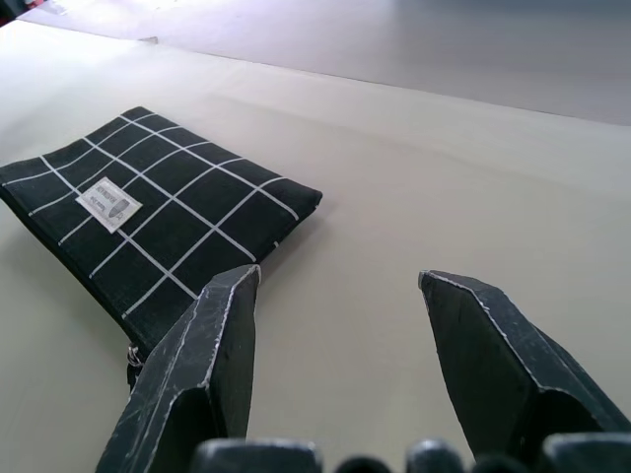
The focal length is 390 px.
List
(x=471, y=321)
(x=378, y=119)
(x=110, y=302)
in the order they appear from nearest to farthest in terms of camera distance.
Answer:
(x=471, y=321), (x=110, y=302), (x=378, y=119)

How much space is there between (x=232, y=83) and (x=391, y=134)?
0.575 feet

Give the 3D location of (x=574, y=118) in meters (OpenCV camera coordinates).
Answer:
(0.163, -0.072, 0.237)

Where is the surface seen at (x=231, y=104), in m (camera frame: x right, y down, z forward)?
(-0.068, -0.112, 0.333)

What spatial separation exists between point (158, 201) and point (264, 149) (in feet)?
0.28

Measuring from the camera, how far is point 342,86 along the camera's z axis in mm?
316

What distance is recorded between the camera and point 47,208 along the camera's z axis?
259 millimetres

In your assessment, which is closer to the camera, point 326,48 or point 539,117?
point 539,117

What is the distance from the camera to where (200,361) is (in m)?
0.06

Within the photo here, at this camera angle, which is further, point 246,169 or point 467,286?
point 246,169

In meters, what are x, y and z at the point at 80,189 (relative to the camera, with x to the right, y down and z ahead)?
(-0.160, -0.032, 0.268)

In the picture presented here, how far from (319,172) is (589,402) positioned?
0.696 feet

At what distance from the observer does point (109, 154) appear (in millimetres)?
289

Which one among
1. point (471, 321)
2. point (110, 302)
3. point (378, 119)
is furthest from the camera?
point (378, 119)

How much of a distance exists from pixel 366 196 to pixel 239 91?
0.18 meters

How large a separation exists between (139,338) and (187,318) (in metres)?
0.14

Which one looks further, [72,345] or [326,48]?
[326,48]

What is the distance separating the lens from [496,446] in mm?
65

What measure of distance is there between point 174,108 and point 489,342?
0.35 m

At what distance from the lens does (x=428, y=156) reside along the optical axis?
0.24 meters

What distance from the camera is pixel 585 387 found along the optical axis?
0.06m

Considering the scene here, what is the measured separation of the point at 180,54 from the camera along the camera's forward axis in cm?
42.5

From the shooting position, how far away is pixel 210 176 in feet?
0.80
